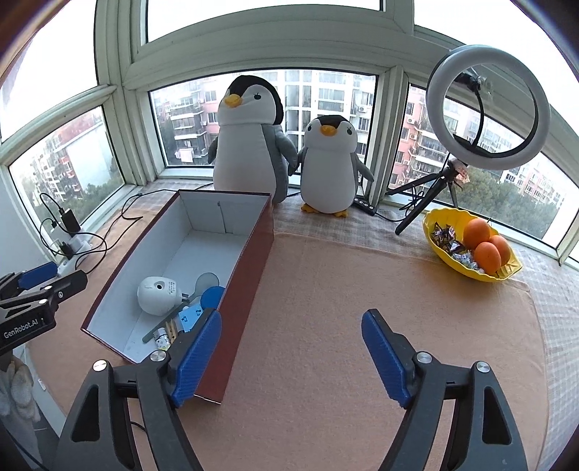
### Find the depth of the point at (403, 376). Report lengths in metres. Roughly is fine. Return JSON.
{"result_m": 0.06}

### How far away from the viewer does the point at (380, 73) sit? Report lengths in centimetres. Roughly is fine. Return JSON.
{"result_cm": 32}

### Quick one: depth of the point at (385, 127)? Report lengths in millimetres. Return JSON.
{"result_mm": 385}

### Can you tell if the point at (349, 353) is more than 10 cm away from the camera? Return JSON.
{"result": true}

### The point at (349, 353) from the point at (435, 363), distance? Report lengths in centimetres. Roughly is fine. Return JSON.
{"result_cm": 24}

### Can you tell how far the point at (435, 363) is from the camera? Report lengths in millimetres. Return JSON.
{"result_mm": 63}

